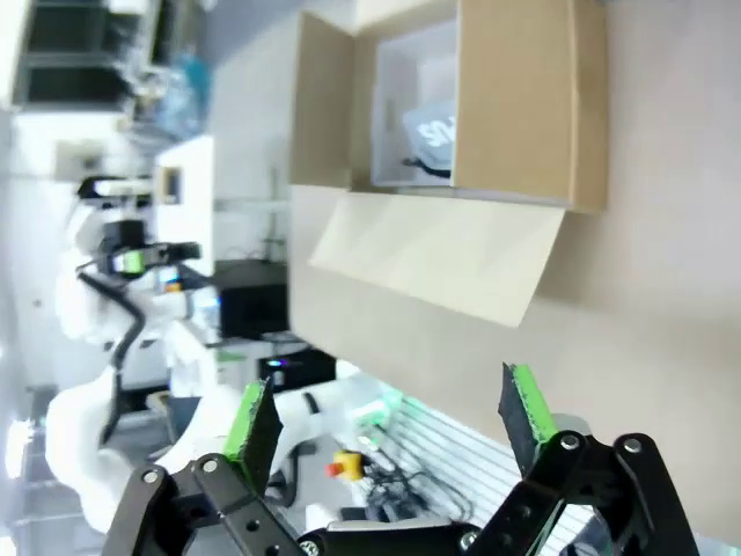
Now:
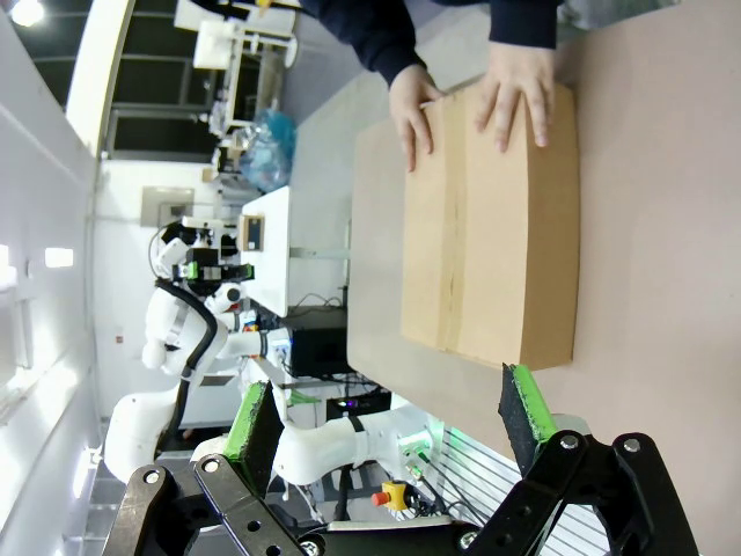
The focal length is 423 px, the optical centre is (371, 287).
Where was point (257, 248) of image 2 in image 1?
[177, 202]
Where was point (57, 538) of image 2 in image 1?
[1, 524]
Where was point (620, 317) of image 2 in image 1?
[619, 305]
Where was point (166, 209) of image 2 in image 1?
[78, 162]
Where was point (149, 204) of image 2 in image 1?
[62, 158]
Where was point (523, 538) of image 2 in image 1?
on the gripper
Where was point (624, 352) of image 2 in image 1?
[622, 340]
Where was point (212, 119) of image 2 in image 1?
[125, 67]
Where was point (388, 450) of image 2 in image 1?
[341, 422]
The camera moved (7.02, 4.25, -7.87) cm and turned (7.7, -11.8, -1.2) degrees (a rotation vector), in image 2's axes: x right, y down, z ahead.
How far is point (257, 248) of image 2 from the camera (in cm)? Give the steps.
Same point in image 1: (177, 202)
Lens distortion: too large to triangulate
Depth ≈ 215.3 cm
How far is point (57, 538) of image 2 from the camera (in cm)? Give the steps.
Same point in image 1: (1, 524)
Lens distortion: too large to triangulate
Depth ≈ 228.0 cm
